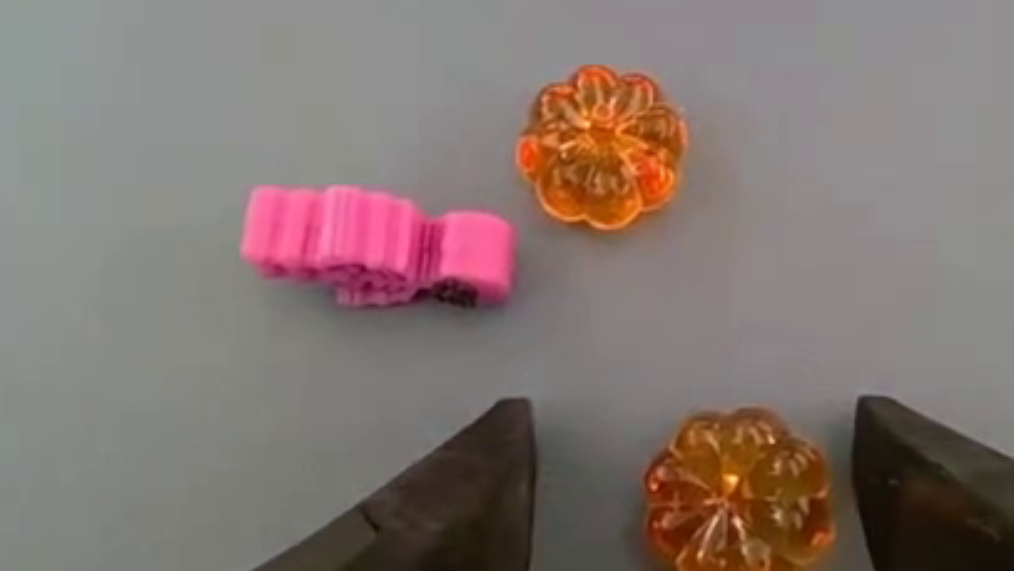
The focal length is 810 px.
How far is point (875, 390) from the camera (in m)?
0.112
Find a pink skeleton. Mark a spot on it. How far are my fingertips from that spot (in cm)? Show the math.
Where the fingertips would meet: pixel (693, 450), depth ≈ 10.9 cm
Pink skeleton: pixel (374, 243), depth ≈ 10.4 cm
Ahead = object depth - fingertip depth = 10.4 - 10.9 = -0.5 cm
Right of the fingertips ≈ -4.1 cm
Down from the fingertips ≈ -2.7 cm
Distance = sqrt(ahead^2 + right^2 + down^2) = sqrt((-0.5)^2 + (-4.1)^2 + (-2.7)^2) = 4.9 cm
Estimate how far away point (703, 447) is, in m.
0.102
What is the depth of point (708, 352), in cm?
11.3
